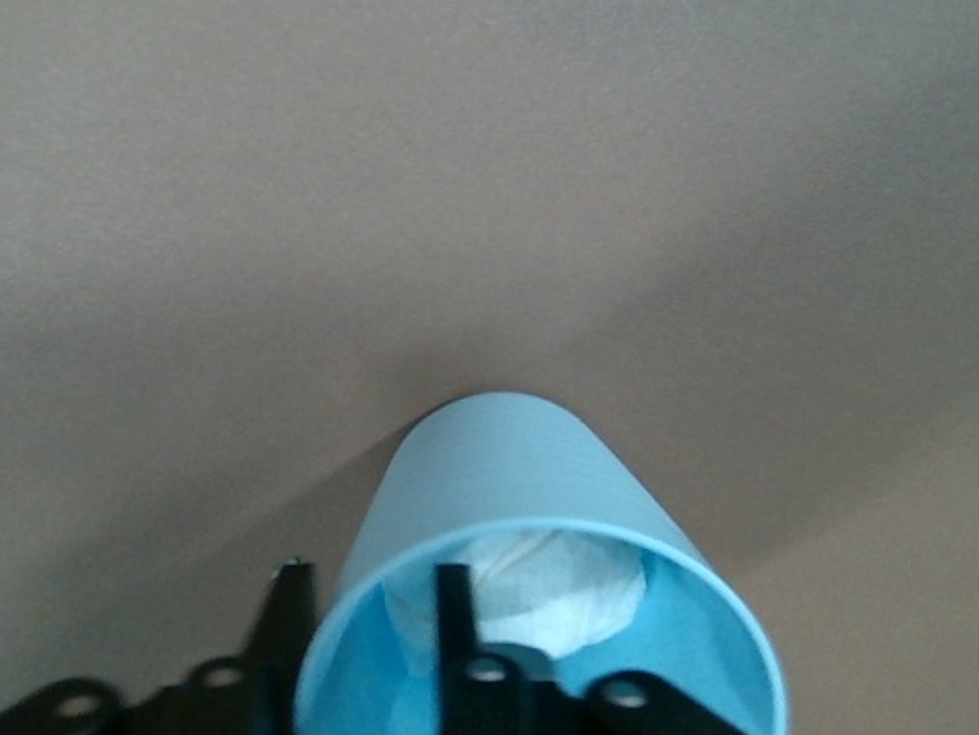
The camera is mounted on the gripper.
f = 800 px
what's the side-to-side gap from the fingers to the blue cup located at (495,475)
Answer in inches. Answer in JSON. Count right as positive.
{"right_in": 0.9}
